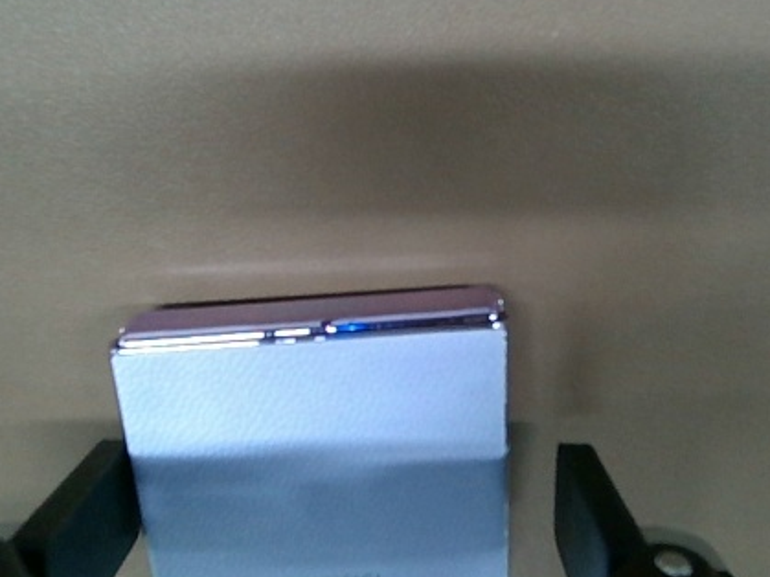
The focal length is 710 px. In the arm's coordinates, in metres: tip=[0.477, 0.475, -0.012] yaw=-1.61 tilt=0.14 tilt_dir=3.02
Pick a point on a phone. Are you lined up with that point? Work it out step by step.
Phone: at (309, 458)
Going straight down, the gripper lands at: (354, 461)
Offset right in the picture ≈ -0.008 m
Offset up in the picture ≈ 0.016 m
Picture right, in the arm's axes = (cos(yaw), sin(yaw)) = (cos(-1.61), sin(-1.61)) = (-0.039, -0.999)
Picture up, in the arm's axes = (-sin(yaw), cos(yaw)) = (0.999, -0.039)
Move = offset right × picture right + offset up × picture up = -0.008 × (-0.039, -0.999) + 0.016 × (0.999, -0.039) = (0.016, 0.007) m
Goal = tip + move = (0.477, 0.475) + (0.016, 0.007) = (0.493, 0.482) m
Distance to move = √(0.016² + 0.007²) = 0.017 m
Lined up (within 0.02 m)? 0.017 < 0.02, so yes
